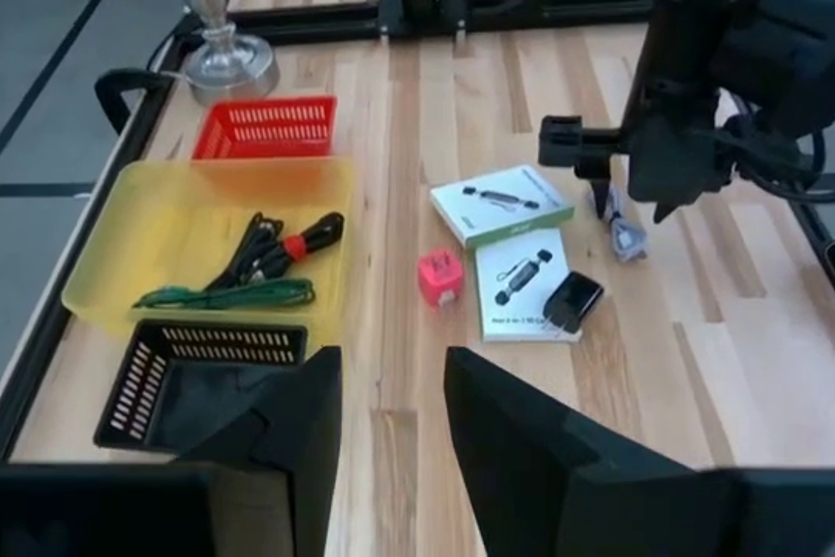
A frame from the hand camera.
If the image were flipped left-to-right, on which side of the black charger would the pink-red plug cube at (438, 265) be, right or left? Right
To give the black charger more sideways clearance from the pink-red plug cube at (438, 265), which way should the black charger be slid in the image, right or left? Right
